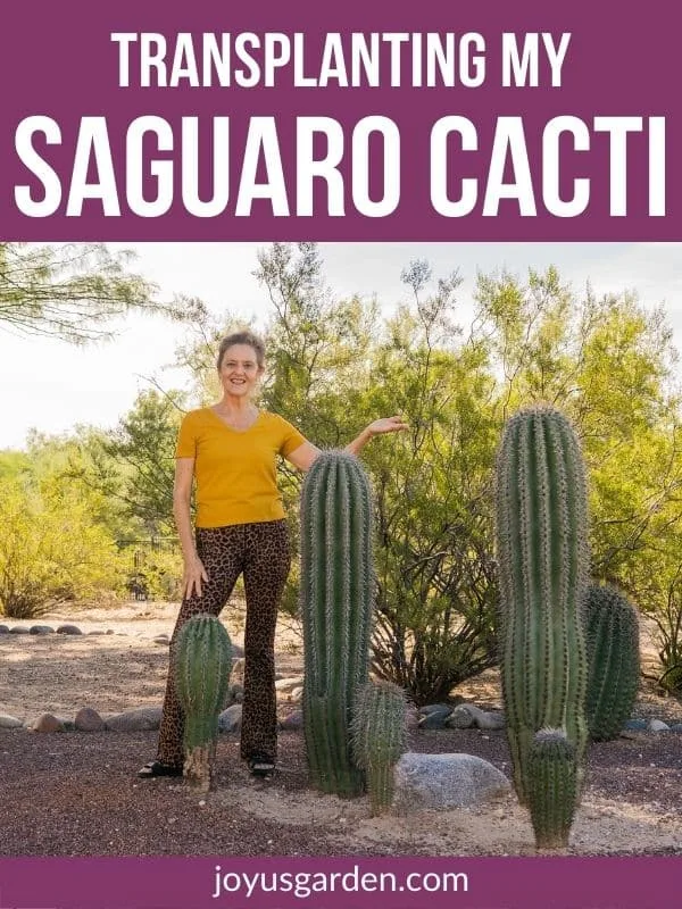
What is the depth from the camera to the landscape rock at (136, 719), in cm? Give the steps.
Edge pixels: (105, 722), (161, 718)
Actual span parallel to the image plane: about 35.4 cm
Apparent span = sqrt((161 - 105)^2 + (722 - 718)^2) = 56 px
Focal length: about 1160 px
Distance = focal length * actual span / apparent span = 1160 * 35.4 / 56 = 733.3 cm
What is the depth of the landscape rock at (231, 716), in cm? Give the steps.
Edge pixels: (233, 704), (233, 733)
Actual span parallel to the image plane: about 18.0 cm
Apparent span = 733 - 704 = 29 px
Distance = focal length * actual span / apparent span = 1160 * 18.0 / 29 = 720.0 cm
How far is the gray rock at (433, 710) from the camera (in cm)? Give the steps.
Edge pixels: (418, 711), (452, 708)
Actual span parallel to the image plane: about 21.7 cm
Apparent span = sqrt((452 - 418)^2 + (711 - 708)^2) = 34 px
Distance = focal length * actual span / apparent span = 1160 * 21.7 / 34 = 740.4 cm
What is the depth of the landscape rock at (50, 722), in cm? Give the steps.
Edge pixels: (31, 725), (65, 725)
Actual span parallel to the image plane: about 21.3 cm
Apparent span = 65 - 31 = 34 px
Distance = focal length * actual span / apparent span = 1160 * 21.3 / 34 = 726.7 cm
